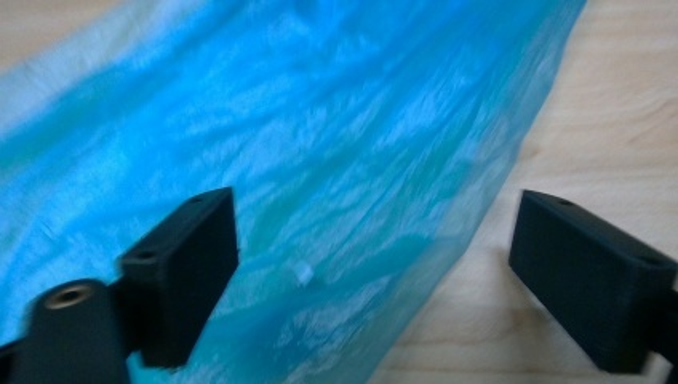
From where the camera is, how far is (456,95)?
0.144 meters

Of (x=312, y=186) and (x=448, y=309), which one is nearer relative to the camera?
(x=448, y=309)

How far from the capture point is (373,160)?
0.136m

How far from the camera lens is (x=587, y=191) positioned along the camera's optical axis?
113mm

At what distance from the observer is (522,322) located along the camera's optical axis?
0.326ft

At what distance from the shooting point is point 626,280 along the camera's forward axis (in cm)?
6.2

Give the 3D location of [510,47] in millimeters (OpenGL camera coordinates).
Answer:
(75, 63, -150)

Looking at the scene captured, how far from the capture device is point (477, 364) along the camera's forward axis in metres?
0.096

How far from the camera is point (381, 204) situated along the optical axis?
12.6 cm

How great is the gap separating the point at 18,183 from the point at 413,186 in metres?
0.193

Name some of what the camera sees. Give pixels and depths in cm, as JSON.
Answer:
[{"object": "bag", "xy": [320, 184], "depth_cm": 13.6}]

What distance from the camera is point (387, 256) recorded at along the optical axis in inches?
4.59

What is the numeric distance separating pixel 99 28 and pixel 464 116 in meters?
0.247

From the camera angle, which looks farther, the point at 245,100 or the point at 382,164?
the point at 245,100

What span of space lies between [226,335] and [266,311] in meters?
0.018

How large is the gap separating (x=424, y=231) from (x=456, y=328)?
0.032 m

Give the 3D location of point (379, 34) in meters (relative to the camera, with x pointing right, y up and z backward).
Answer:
(0.020, 0.078, -0.171)

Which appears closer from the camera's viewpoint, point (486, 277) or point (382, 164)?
point (486, 277)
